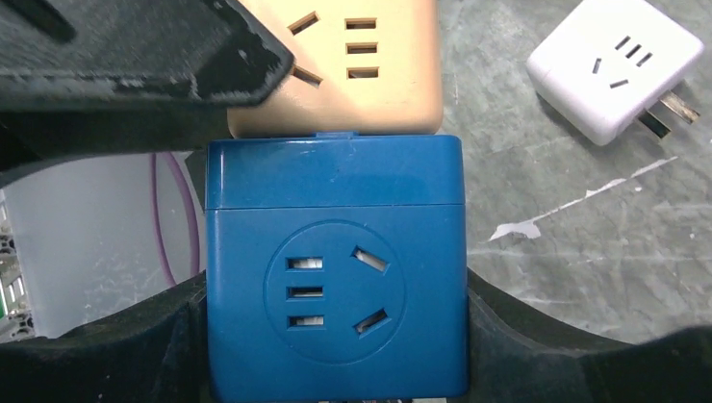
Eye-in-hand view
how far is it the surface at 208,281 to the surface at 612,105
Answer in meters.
Approx. 0.199 meters.
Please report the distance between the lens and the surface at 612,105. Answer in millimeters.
Approx. 198 millimeters.
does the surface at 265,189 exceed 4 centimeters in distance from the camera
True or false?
True.
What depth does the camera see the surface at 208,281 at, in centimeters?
Approx. 9.3 centimeters.
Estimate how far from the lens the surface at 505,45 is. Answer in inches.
Approx. 10.9 inches.
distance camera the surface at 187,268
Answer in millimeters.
Approx. 421 millimeters.
